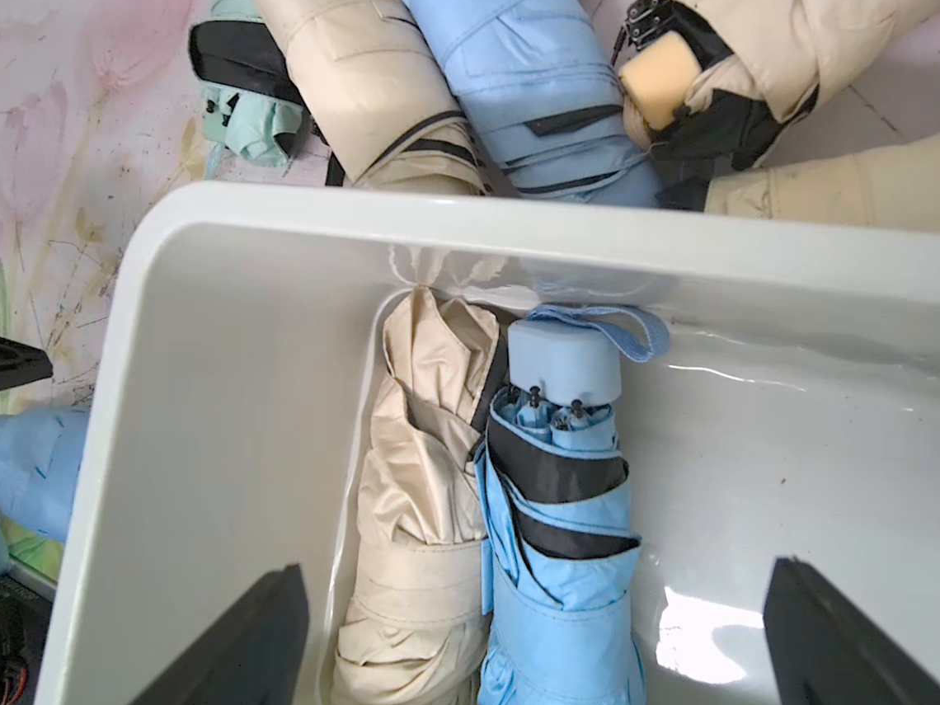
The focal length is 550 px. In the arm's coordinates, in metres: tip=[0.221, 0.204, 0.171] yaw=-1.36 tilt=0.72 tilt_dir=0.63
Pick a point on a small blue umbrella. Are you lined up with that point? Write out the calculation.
Small blue umbrella: pixel (562, 699)
Going straight down, the gripper lands at: (636, 496)
Gap right in the image ≈ -0.025 m
Gap up in the image ≈ -0.061 m
Image right, in the arm's axes = (cos(yaw), sin(yaw)) = (cos(-1.36), sin(-1.36)) = (0.209, -0.978)
Image up, in the arm's axes = (-sin(yaw), cos(yaw)) = (0.978, 0.209)
Move = gap right × image right + gap up × image up = -0.025 × (0.209, -0.978) + (-0.061) × (0.978, 0.209) = (-0.065, 0.012) m
Target = tip + move = (0.221, 0.204) + (-0.065, 0.012) = (0.156, 0.216) m
Distance to move = √((-0.065)² + 0.012²) = 0.066 m
Lined up (within 0.02 m)? 0.066 ≥ 0.02, so no
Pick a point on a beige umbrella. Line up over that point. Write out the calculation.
Beige umbrella: pixel (364, 71)
Going straight down, the gripper lands at: (636, 496)
Gap right in the image ≈ -0.099 m
Gap up in the image ≈ 0.150 m
Image right, in the arm's axes = (cos(yaw), sin(yaw)) = (cos(-1.36), sin(-1.36)) = (0.209, -0.978)
Image up, in the arm's axes = (-sin(yaw), cos(yaw)) = (0.978, 0.209)
Move = gap right × image right + gap up × image up = -0.099 × (0.209, -0.978) + 0.150 × (0.978, 0.209) = (0.126, 0.128) m
Target = tip + move = (0.221, 0.204) + (0.126, 0.128) = (0.347, 0.332) m
Distance to move = √(0.126² + 0.128²) = 0.180 m
Lined up already (within 0.02 m)? 0.180 ≥ 0.02, so no
